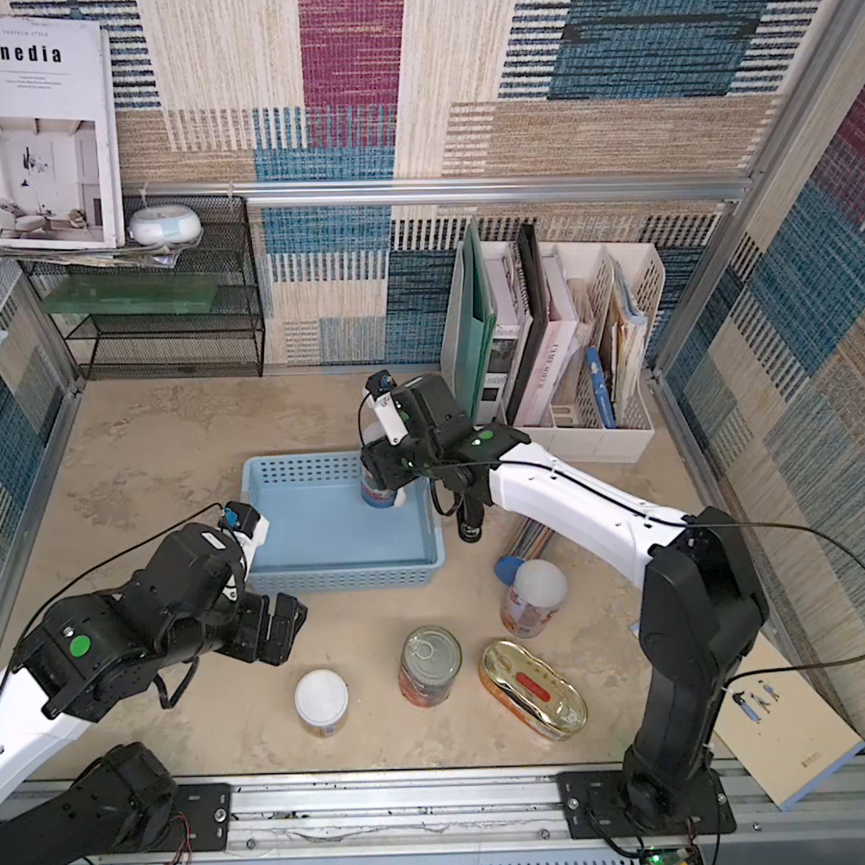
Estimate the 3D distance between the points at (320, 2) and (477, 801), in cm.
101.8
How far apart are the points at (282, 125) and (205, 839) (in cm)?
94.6
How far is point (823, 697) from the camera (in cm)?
84.9
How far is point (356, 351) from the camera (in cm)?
124.3
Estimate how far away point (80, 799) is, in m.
0.60
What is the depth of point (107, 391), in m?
1.22
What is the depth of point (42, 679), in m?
0.44
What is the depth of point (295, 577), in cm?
90.8
